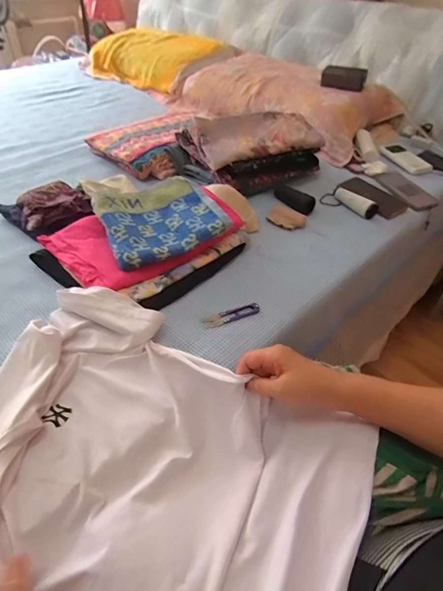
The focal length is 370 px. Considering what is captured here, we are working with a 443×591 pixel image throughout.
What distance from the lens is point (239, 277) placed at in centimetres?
68.9

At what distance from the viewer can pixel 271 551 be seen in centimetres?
38.6

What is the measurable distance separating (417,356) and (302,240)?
708mm

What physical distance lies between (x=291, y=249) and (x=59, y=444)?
21.01 inches

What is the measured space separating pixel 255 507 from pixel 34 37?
284.5 centimetres

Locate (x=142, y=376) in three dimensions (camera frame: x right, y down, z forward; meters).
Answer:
(-0.109, 0.110, 0.500)

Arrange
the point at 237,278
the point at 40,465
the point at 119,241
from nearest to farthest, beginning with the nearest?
the point at 40,465
the point at 119,241
the point at 237,278

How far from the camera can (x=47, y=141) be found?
105.6 cm

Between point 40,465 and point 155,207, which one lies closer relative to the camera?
point 40,465

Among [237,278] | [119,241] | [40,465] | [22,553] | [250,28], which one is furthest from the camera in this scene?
[250,28]

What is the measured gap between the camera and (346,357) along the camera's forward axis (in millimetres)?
858

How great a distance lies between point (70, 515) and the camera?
39.1cm

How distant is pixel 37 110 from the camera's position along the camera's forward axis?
1.247 metres

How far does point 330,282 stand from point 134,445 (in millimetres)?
454

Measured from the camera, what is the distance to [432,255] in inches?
41.76

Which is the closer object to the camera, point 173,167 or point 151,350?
point 151,350

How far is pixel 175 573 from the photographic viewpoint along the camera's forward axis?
0.350 metres

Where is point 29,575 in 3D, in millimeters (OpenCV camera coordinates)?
(-185, 271, 354)

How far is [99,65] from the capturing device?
1535 millimetres

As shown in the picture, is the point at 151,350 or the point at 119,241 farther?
the point at 119,241

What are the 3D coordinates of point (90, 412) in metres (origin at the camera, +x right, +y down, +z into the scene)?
(-0.166, 0.149, 0.464)

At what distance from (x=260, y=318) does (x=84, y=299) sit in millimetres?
282

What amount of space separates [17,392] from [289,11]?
1.515 meters
